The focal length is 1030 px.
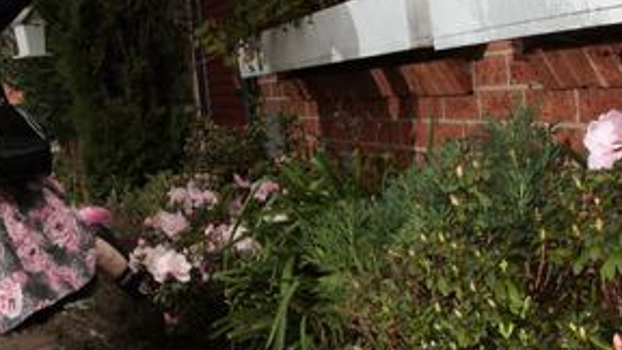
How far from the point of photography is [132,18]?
5.37 metres

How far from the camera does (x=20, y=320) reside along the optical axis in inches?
120

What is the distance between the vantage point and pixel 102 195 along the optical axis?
563cm

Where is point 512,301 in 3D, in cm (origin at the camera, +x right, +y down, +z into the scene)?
(38, 24, 204)

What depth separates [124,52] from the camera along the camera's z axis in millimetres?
5427

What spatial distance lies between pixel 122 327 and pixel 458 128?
160 cm

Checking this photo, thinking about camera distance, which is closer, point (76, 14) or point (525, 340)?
point (525, 340)

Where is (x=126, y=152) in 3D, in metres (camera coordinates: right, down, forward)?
(-1.00, -0.12, 5.51)

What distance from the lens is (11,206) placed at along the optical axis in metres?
3.13

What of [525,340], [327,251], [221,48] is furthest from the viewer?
[221,48]

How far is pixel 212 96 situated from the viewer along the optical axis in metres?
7.00

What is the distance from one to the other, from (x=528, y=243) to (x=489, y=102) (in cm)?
128

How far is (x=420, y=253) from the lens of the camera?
2.18 metres

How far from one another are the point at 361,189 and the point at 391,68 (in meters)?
0.89

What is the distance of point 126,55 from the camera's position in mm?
5413

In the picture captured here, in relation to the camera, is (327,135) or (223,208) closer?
(223,208)

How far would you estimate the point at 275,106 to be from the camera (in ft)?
17.8

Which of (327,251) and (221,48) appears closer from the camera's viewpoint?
(327,251)

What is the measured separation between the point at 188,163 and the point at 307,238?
7.14 ft

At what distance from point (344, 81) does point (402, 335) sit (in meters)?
2.42

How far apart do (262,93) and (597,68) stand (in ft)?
9.88

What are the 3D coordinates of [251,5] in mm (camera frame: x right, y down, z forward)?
(-275, -785, 4719)

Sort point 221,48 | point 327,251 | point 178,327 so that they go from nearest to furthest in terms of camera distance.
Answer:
1. point 327,251
2. point 178,327
3. point 221,48
